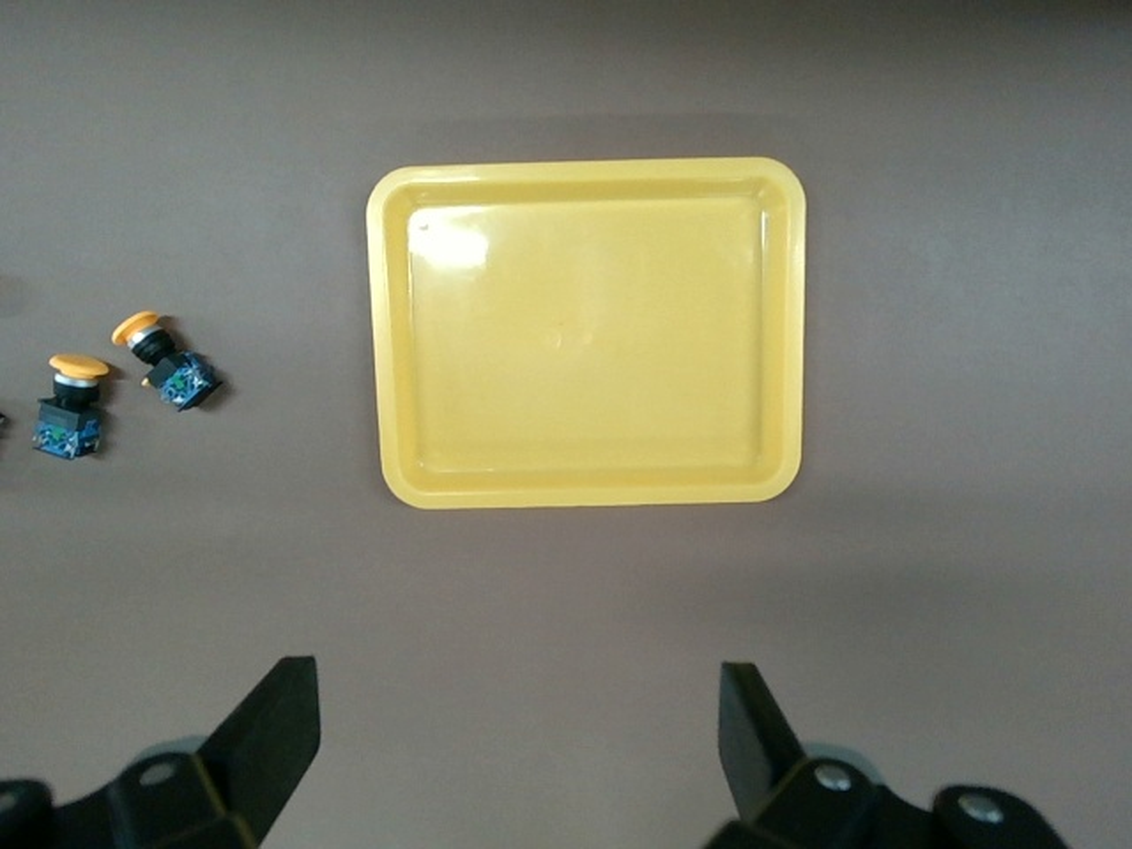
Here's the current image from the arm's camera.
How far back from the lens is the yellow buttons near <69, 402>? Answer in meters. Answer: 0.544 meters
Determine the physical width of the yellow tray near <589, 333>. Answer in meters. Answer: 0.338 meters
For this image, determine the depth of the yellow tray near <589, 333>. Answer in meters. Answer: 0.557 meters
